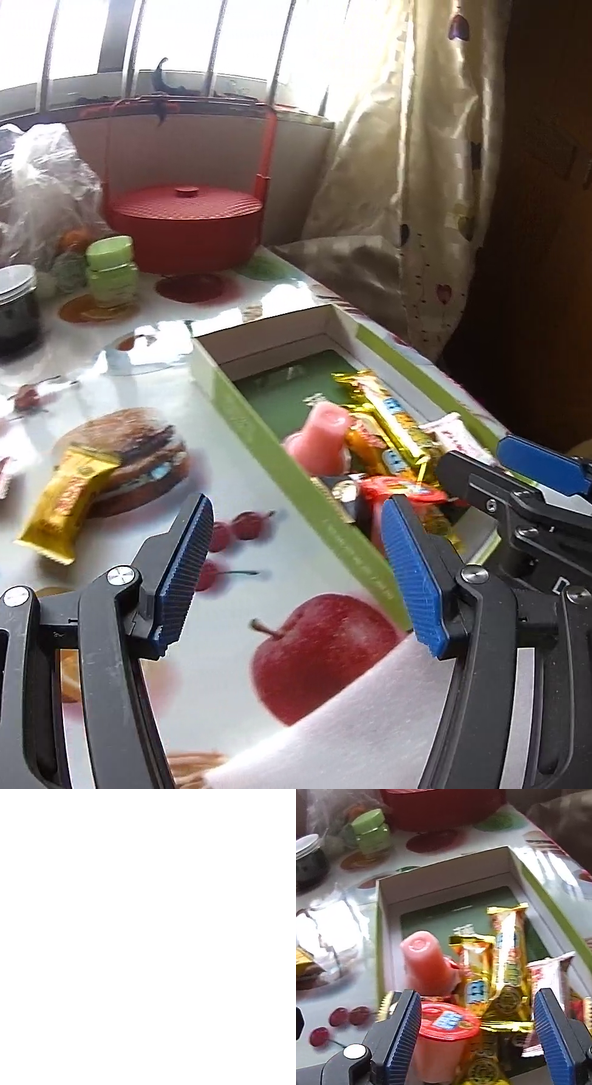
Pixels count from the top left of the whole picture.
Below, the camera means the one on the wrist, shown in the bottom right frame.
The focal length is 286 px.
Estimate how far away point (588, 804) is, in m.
0.549
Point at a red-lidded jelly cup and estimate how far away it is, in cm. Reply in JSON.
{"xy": [446, 1024], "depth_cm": 15.2}
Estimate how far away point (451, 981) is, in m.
0.215
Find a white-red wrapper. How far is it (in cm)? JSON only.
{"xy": [550, 978], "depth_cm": 16.5}
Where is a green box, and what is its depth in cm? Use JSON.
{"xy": [563, 925], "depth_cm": 21.4}
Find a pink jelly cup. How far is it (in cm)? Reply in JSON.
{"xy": [425, 963], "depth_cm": 19.7}
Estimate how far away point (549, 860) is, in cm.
33.6
